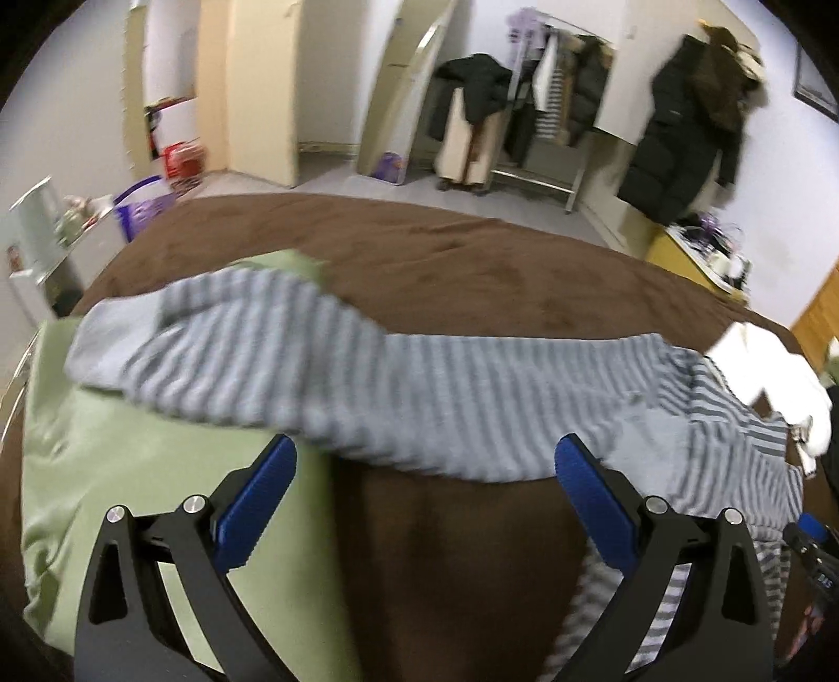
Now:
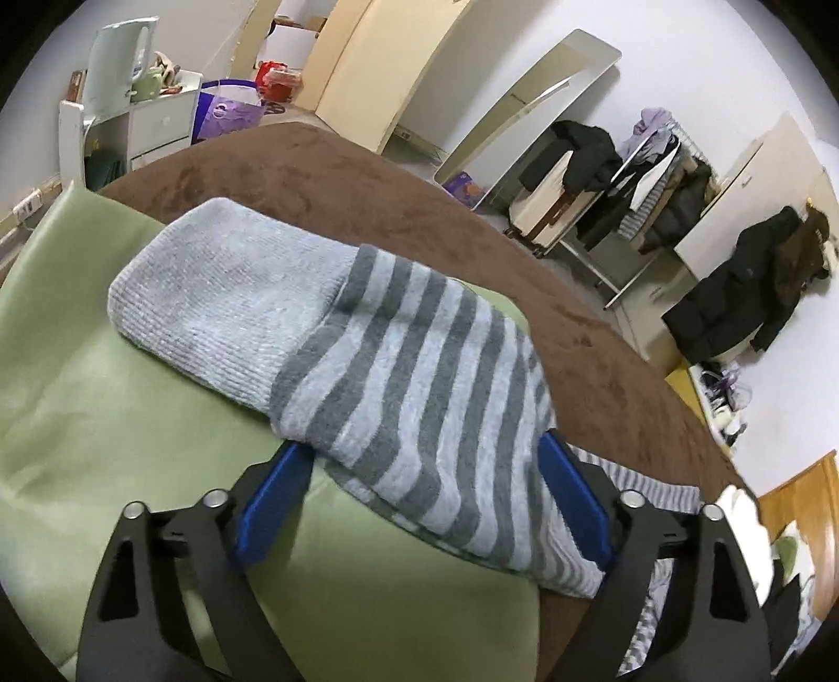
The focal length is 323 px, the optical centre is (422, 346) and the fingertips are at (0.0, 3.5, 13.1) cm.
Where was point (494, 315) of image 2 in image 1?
[247, 274]
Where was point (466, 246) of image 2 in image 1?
[314, 225]
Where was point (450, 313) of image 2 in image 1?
[218, 291]
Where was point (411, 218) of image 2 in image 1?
[261, 229]
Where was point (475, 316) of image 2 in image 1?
[233, 283]
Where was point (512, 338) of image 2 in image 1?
[262, 280]
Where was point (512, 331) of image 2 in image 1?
[264, 276]
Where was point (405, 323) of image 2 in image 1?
[200, 312]
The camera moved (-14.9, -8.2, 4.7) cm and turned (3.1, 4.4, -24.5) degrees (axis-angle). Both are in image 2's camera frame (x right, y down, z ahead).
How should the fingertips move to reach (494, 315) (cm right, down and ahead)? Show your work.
Same point in image 1: (247, 274)
Lens distortion: too large to triangulate
Estimated depth ≈ 16.1 cm
Right of the camera = (x - centre x) × depth / focal length = (494 - 422) × 16.1 / 323 = 3.6 cm
Down from the camera = (y - centre y) × depth / focal length = (315 - 346) × 16.1 / 323 = -1.5 cm
Offset = (right, down, depth) - fingertips = (3.6, -1.5, 16.1) - (0.0, 3.5, 13.1) = (3.6, -5.0, 3.0) cm
Would the fingertips close on that exact spot? no
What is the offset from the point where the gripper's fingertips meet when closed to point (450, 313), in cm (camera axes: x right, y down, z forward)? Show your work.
Same point in image 1: (218, 291)
Lens distortion: too large to triangulate
Estimated depth ≈ 15.0 cm
Right of the camera = (x - centre x) × depth / focal length = (450 - 422) × 15.0 / 323 = 1.3 cm
Down from the camera = (y - centre y) × depth / focal length = (313 - 346) × 15.0 / 323 = -1.5 cm
Offset = (right, down, depth) - fingertips = (1.3, -1.5, 15.0) - (0.0, 3.5, 13.1) = (1.3, -5.0, 1.9) cm
Would the fingertips close on that exact spot? no
